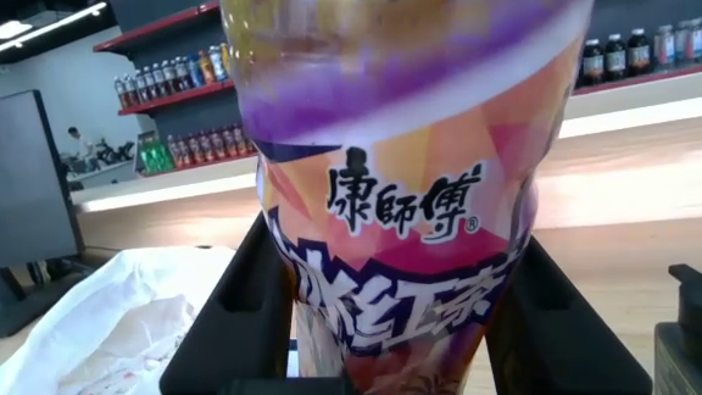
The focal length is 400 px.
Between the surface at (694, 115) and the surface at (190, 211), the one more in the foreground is the surface at (694, 115).
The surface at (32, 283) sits 86 cm from the camera.
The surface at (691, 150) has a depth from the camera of 42 cm.
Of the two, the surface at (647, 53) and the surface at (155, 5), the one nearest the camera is the surface at (647, 53).
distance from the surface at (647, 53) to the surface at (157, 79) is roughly 233 cm
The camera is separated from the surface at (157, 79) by 222 cm.
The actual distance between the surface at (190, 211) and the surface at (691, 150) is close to 71 cm.
